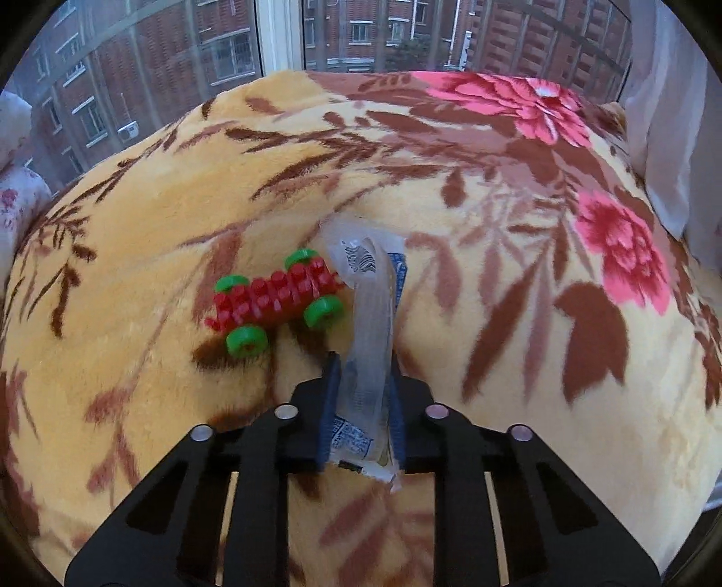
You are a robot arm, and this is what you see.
Query: Point to a flowered blanket. Answer "n/a" if you can't see it.
Result: x=451, y=226
Query: Along the viewing direction, how far away is the spot at x=557, y=422?
Result: 120 millimetres
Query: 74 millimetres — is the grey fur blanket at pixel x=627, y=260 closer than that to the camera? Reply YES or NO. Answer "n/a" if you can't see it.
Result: n/a
Query: From the camera's point of view, which is nearer: the spot at x=432, y=226 or the spot at x=538, y=391?
Result: the spot at x=538, y=391
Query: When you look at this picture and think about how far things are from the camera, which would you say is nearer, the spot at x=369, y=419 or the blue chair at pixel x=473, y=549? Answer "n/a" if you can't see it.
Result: n/a
